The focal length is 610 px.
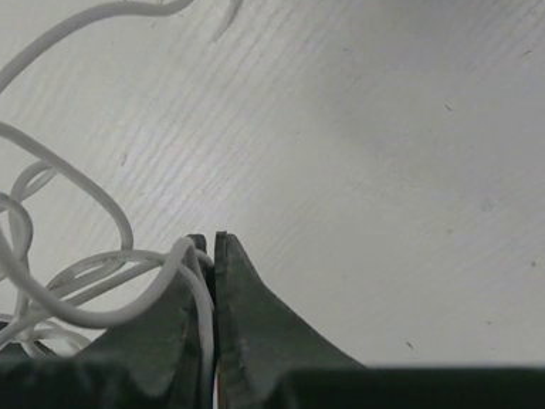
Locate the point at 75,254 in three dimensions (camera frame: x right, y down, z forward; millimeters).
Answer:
(-104, 27, 318)

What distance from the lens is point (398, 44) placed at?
20.9 cm

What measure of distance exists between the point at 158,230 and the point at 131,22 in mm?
103

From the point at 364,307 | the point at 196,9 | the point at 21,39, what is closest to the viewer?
the point at 196,9

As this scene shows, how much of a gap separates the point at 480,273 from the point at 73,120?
184mm

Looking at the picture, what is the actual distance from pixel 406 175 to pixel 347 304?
7.6cm

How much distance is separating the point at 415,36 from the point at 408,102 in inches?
0.97

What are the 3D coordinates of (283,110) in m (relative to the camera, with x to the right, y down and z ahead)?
(0.004, -0.036, 0.235)

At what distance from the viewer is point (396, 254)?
0.857 feet

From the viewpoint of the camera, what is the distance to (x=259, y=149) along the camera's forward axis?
0.25 m

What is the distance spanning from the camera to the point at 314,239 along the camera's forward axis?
26.9 cm

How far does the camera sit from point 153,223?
0.29 meters

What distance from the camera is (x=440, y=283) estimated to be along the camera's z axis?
0.866 feet

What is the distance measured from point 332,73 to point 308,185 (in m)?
0.05

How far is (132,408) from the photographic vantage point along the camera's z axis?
0.132ft

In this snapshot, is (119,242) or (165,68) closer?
(165,68)

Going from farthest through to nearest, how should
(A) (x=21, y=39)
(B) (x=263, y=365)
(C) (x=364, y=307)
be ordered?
(C) (x=364, y=307), (A) (x=21, y=39), (B) (x=263, y=365)

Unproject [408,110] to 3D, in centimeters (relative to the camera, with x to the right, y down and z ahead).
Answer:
(4.8, -3.4, 22.2)

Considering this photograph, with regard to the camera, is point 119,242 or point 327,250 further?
point 119,242

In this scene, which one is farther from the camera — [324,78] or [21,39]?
[21,39]

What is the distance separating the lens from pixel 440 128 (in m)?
0.22

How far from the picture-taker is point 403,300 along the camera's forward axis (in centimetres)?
27.5

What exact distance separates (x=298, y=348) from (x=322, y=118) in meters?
0.16
